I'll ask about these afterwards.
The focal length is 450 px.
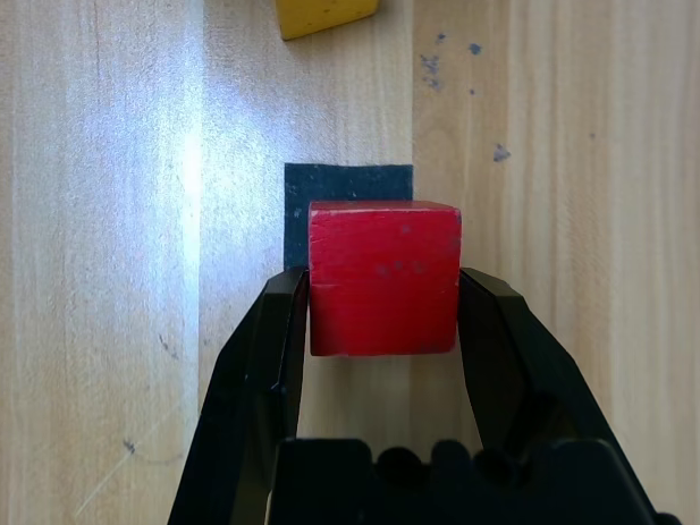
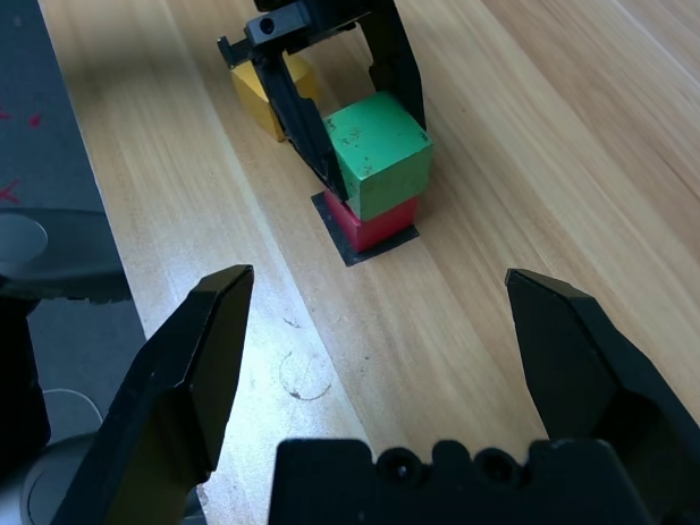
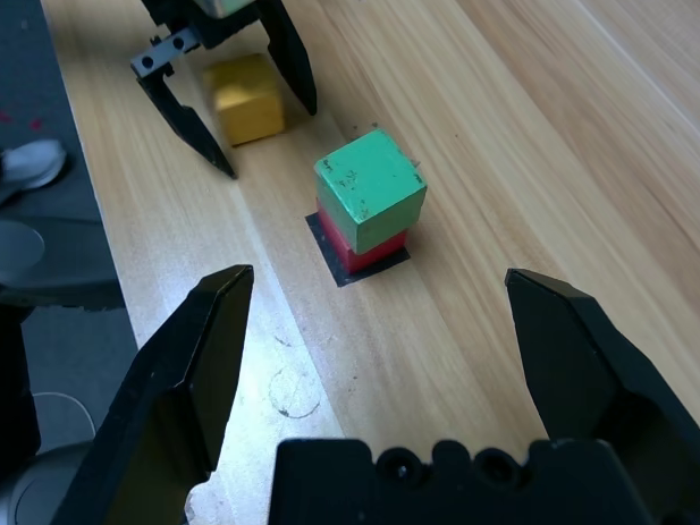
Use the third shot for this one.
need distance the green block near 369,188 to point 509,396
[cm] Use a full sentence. The vector from the green block near 369,188 to point 509,396 has a length of 13.9 centimeters.
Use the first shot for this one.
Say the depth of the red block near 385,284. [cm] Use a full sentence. The z-distance from the camera to the red block near 385,284 is 11.4 centimeters.
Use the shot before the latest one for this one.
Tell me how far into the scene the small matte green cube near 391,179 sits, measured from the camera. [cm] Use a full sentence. The camera is separated from the small matte green cube near 391,179 by 20.9 centimeters.
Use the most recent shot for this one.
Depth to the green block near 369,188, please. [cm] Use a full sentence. The image puts the green block near 369,188 at a depth of 21.4 centimeters.
